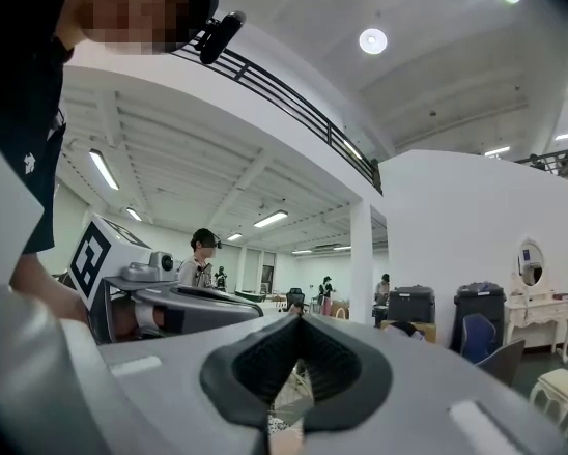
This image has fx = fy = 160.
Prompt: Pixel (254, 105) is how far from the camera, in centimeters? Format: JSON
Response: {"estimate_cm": 126.7}

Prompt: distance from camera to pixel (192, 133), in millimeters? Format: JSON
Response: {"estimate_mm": 1545}

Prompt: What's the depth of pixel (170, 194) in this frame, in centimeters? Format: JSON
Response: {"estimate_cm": 295.7}

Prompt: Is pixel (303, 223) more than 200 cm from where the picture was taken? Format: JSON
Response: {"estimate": true}

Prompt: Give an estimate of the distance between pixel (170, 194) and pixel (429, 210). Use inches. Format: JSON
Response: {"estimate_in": 193.8}

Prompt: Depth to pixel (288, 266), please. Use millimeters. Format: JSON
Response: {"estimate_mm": 5952}

